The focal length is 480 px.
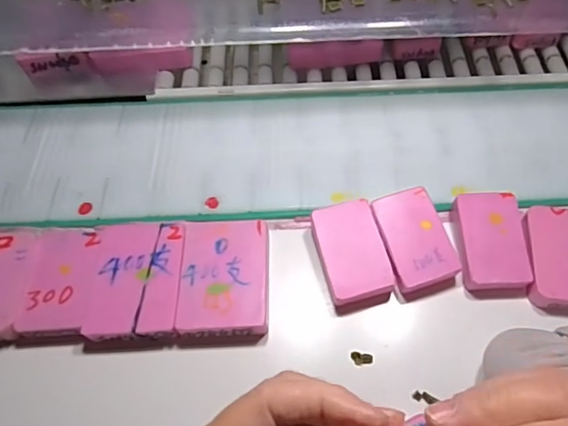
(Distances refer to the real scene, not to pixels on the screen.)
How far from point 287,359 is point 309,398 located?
141 millimetres

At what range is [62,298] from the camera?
1.095 feet

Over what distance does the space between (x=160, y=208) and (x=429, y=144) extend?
220 mm

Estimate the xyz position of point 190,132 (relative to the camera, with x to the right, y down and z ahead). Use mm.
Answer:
(-76, -68, 403)

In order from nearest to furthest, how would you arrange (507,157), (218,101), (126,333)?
(126,333) < (507,157) < (218,101)

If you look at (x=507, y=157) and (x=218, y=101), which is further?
(x=218, y=101)

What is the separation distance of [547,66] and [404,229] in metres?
0.25

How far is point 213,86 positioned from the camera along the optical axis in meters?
0.45

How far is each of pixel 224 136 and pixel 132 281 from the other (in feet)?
0.46

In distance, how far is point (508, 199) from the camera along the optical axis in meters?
0.34

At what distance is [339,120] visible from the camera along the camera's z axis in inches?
15.84

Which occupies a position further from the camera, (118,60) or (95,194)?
(118,60)

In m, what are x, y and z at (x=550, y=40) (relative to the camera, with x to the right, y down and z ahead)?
(0.255, -0.166, 0.430)

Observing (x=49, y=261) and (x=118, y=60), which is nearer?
(x=49, y=261)

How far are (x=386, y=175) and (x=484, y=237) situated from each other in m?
0.09

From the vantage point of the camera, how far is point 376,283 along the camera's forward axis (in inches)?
12.77

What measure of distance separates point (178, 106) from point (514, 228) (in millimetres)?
291

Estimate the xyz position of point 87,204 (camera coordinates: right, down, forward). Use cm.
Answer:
(-14.9, -0.8, 38.1)

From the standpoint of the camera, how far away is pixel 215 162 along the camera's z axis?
390 mm

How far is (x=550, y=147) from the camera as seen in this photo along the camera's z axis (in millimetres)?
371

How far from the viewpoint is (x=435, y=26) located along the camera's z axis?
0.33 m

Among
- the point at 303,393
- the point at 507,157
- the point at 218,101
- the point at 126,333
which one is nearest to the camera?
the point at 303,393

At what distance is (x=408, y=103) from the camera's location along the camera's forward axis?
0.41 metres
